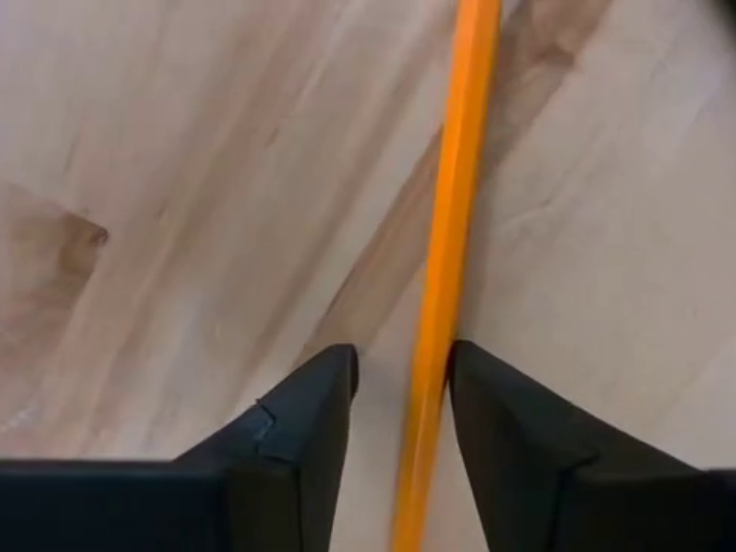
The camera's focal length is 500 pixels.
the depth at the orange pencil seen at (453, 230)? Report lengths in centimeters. Maybe 8.4 cm.
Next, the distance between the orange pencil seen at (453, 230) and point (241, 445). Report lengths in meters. Just about 0.047 m.
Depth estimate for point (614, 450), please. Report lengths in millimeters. About 62 mm.
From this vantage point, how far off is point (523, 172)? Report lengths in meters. 0.080 m from the camera.
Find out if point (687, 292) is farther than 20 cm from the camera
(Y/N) N
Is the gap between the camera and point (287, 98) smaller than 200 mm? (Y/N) Y
